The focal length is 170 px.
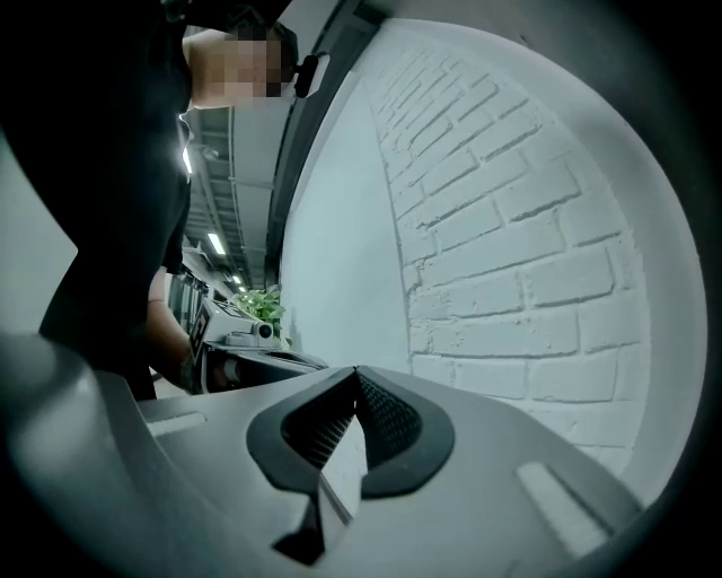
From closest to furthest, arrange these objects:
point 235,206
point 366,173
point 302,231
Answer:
point 366,173 < point 302,231 < point 235,206

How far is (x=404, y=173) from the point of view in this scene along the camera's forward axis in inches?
15.20

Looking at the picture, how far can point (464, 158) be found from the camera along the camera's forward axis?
0.243 m

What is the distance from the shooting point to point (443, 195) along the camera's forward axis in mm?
288

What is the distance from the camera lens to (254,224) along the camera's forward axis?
2523 mm

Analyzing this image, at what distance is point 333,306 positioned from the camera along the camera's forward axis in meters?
0.724

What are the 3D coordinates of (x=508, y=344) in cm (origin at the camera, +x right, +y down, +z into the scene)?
(20.3, 8.5, 18.5)

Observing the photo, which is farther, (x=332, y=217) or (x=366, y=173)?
(x=332, y=217)

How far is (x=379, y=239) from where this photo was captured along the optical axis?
1.552 feet

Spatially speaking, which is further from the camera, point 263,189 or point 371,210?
point 263,189

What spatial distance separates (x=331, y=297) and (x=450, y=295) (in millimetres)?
562

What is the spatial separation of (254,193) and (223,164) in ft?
1.980

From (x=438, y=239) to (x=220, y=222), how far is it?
3691mm

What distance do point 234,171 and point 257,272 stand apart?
9.056 ft

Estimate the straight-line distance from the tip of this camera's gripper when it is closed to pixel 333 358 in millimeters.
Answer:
643

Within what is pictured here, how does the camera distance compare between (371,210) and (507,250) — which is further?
(371,210)

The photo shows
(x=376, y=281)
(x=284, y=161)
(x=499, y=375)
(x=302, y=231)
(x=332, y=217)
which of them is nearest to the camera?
(x=499, y=375)

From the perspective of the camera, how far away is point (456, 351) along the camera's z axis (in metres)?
0.255

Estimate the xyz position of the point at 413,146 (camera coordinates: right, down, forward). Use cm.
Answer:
(13.3, -35.1, 35.7)

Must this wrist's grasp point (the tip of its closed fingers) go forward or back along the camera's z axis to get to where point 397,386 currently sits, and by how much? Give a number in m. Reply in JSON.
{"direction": "back", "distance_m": 0.029}

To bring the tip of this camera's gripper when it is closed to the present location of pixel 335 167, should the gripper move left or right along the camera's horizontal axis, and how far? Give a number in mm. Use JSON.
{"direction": "left", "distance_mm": 146}

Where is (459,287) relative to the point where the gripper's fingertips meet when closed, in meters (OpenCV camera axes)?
(0.171, -0.046, 0.155)

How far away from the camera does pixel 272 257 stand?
356.7 centimetres

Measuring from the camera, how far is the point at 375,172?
20.41 inches

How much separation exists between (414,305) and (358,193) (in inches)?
19.31

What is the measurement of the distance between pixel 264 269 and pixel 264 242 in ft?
3.357

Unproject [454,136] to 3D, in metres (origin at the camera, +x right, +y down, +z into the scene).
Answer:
(0.187, -0.296, 0.253)
